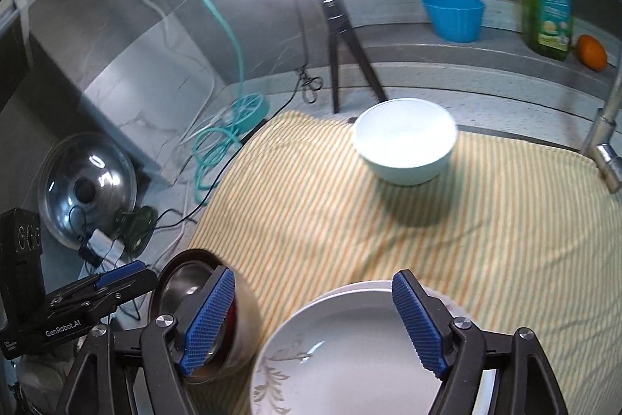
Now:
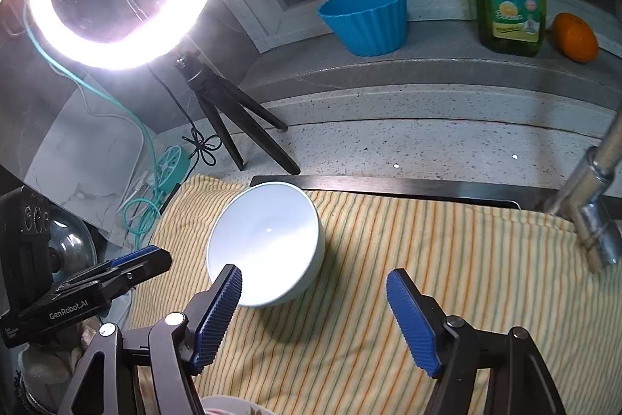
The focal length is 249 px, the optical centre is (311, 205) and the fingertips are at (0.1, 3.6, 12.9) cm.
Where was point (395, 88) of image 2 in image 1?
[470, 68]
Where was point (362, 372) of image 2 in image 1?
[484, 244]
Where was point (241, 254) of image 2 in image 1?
[380, 145]
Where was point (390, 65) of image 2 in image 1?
[470, 50]
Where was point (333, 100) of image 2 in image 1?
[424, 68]
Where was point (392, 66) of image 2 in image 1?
[471, 51]
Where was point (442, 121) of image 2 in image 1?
[500, 98]
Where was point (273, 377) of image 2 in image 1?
[403, 261]
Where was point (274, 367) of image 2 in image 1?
[405, 251]
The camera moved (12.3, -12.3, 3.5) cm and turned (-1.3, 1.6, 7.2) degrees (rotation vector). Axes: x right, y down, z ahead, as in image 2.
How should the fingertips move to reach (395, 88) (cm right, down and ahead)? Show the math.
Same point in image 1: (470, 68)
Lens distortion: too large to triangulate
Estimated depth ≈ 26.9 cm
Right of the camera ≈ 10.3 cm
Down from the camera ≈ -14.4 cm
Offset = (right, down, depth) - fingertips = (10.3, -14.4, 26.9) - (0.1, 3.6, 12.9) = (10.2, -18.0, 14.0) cm
Between the fingers? no
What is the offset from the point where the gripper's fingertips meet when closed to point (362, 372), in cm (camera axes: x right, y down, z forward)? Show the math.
Same point in image 1: (484, 244)
Lens distortion: too large to triangulate
Estimated depth ≈ 16.5 cm
Right of the camera ≈ 4.1 cm
Down from the camera ≈ 13.5 cm
Offset = (right, down, depth) - fingertips = (4.1, 13.5, 16.5) - (0.1, 3.6, 12.9) = (4.0, 9.9, 3.6) cm
Between the fingers? no
